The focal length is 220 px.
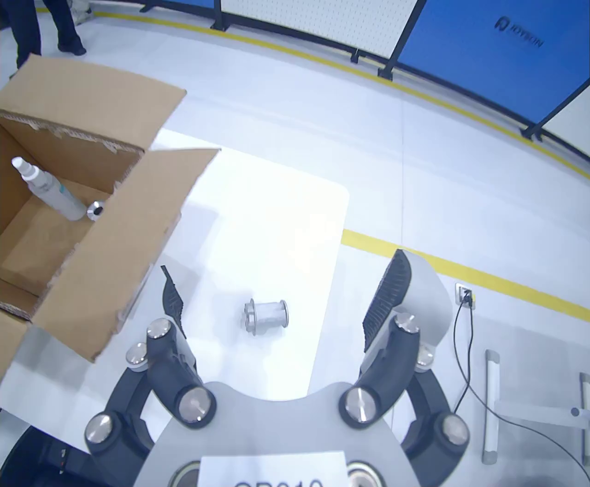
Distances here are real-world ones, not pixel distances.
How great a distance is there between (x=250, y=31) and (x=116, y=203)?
244.2 cm

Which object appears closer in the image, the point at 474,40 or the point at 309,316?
the point at 309,316

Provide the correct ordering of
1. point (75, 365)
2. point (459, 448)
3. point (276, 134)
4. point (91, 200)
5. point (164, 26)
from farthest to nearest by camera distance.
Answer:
point (164, 26) → point (276, 134) → point (91, 200) → point (75, 365) → point (459, 448)

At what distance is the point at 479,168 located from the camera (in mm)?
1582

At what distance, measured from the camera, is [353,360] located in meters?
0.912

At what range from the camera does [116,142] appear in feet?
0.939

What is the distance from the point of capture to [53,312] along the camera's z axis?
203 millimetres

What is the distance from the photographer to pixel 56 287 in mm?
211

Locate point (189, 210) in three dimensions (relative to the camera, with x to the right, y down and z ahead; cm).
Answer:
(-19.6, -6.6, 43.2)

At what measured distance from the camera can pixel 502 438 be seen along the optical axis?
2.780 feet

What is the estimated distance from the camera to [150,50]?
1.559m

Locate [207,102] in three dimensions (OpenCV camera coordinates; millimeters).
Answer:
(-546, -946, 1425)

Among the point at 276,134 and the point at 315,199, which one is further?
the point at 276,134

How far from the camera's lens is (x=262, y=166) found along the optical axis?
0.495 metres

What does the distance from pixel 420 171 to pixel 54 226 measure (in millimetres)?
1761

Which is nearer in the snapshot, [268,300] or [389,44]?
[268,300]

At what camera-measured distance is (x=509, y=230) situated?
1.379 meters

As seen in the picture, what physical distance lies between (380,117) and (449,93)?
91.8 cm

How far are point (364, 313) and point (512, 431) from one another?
32.12 inches

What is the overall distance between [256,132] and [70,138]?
4.015 feet

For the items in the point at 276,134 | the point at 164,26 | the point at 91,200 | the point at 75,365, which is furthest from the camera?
the point at 164,26

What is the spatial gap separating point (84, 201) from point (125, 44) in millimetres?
2090

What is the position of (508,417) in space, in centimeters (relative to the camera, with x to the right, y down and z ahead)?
(94.8, 73.5, 87.2)
